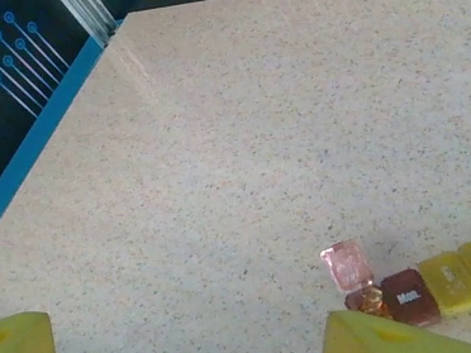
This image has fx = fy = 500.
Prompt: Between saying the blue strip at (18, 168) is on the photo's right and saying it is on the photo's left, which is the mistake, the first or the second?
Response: the first

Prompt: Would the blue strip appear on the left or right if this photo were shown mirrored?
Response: right

